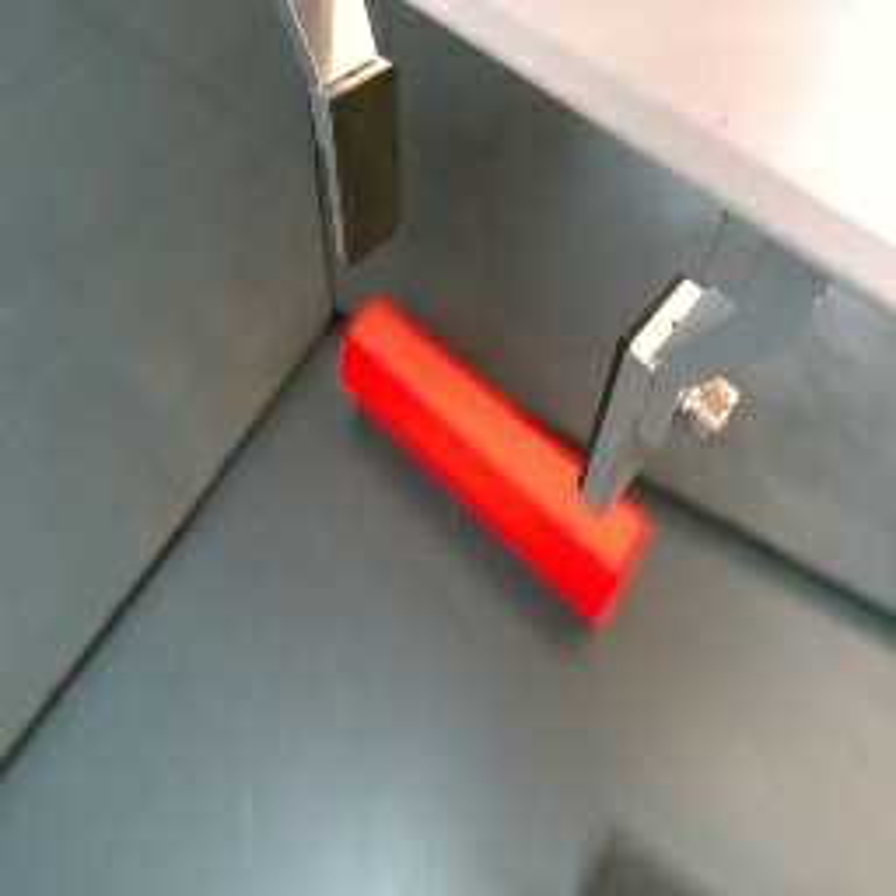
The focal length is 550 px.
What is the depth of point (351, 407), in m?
0.289
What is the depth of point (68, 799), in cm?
20.8
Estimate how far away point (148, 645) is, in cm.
23.5
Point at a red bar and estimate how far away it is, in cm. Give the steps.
Location: (519, 481)
Opposite edges: (355, 320), (627, 577)
Span in the image = √((627 − 355)² + (577 − 320)²) = 374 px
True span ≈ 15.1 cm
Distance = focal length × true span / span in the image = 550 × 15.1 / 374 = 22.2 cm
